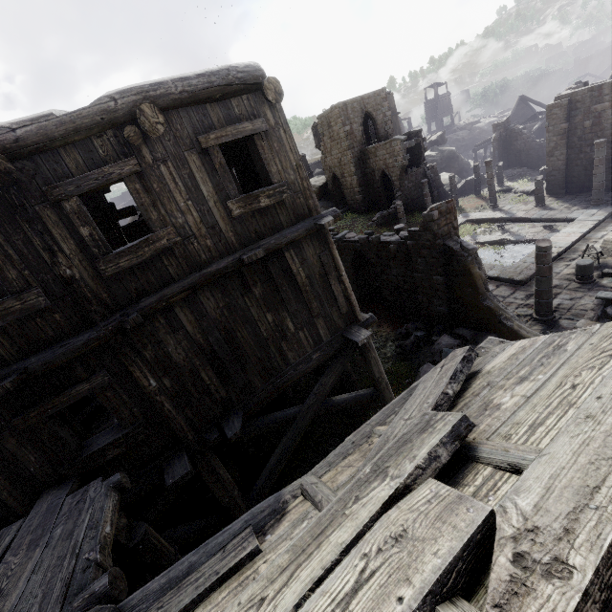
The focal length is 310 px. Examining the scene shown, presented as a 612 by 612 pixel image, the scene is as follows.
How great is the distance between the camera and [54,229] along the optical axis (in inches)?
178

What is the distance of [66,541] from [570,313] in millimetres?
16324

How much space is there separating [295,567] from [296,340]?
207 inches

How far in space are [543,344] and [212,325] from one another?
16.4 feet

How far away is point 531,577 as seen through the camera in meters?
1.04

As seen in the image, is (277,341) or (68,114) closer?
(68,114)

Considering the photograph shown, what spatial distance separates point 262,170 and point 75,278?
3.74 m

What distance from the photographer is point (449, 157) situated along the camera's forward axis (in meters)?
39.5

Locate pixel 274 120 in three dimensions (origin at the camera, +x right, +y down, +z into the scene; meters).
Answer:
(-0.59, -3.53, 5.80)

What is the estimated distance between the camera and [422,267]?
12.3m

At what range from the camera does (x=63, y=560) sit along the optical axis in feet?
10.4

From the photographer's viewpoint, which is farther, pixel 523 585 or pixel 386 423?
pixel 386 423

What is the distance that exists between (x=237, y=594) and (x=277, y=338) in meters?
4.79

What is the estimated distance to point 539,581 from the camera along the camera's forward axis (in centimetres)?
102

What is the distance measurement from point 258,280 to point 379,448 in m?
4.27

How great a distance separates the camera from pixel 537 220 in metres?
20.8

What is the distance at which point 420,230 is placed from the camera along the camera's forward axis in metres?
11.5

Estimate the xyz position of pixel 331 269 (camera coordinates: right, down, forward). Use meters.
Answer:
(0.58, -0.84, 7.00)

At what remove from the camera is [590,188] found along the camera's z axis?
22.5m

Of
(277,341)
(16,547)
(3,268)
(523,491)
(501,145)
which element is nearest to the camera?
(523,491)

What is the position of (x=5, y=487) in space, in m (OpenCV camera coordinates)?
(-4.63, 2.79, 4.71)

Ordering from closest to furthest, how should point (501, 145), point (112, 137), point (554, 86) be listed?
point (112, 137) → point (501, 145) → point (554, 86)

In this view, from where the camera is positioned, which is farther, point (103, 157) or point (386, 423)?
point (103, 157)
